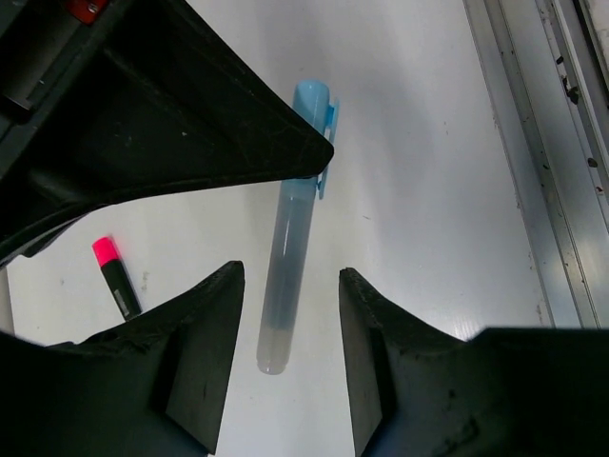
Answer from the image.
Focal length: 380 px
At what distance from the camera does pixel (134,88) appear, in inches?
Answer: 4.3
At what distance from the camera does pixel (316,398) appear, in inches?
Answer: 12.9
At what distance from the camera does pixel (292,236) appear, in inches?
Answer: 5.7
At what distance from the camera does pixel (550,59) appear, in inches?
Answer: 9.8
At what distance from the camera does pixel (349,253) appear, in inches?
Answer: 12.3
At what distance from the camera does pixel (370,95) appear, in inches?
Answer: 12.0
